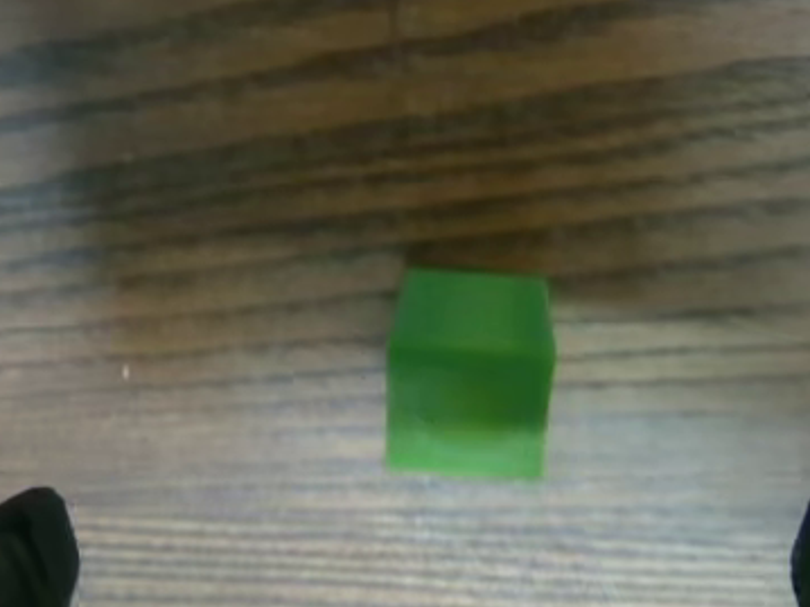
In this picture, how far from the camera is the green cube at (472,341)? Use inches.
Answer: 4.5 in, roughly.
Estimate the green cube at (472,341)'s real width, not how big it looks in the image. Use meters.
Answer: Around 0.025 m across.
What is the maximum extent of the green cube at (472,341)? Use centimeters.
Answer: It measures roughly 3.6 cm.
